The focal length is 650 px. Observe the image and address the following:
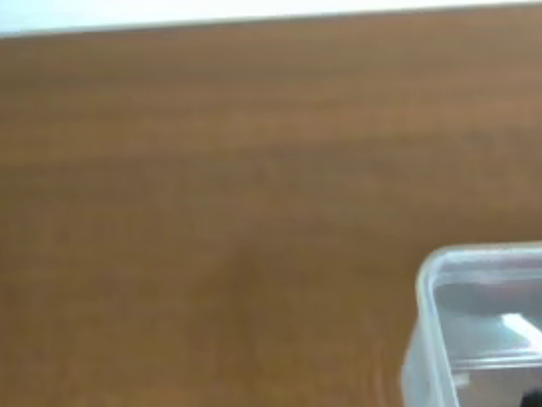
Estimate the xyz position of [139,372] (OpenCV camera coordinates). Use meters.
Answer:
(-0.073, 0.094, 0.354)

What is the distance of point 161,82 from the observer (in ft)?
1.66

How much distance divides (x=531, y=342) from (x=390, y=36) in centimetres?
28.9

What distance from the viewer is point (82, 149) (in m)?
0.46

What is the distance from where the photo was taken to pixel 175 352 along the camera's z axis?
0.36m

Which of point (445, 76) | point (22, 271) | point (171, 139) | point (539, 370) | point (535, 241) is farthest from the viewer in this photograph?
point (445, 76)

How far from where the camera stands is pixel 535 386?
0.36 metres

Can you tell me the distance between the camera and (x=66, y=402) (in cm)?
34.2

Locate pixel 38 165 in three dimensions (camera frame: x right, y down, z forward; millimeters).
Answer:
(-166, -27, 446)

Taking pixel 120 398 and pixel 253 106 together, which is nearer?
pixel 120 398

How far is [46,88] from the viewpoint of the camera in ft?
1.63

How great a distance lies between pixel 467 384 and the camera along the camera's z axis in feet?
1.18

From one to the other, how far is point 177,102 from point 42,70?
12.0 centimetres

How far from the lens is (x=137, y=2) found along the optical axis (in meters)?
0.53

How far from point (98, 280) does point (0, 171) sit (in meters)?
0.12

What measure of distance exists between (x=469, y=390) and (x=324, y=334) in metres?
0.08

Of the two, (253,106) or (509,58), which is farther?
(509,58)

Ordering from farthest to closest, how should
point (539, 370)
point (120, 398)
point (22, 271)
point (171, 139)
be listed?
1. point (171, 139)
2. point (22, 271)
3. point (539, 370)
4. point (120, 398)

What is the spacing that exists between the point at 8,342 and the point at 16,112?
0.645ft

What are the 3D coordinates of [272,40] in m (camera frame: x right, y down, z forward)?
(0.000, -0.136, 0.542)

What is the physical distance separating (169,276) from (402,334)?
0.14 metres

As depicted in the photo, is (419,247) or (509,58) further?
(509,58)

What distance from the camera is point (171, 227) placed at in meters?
0.42
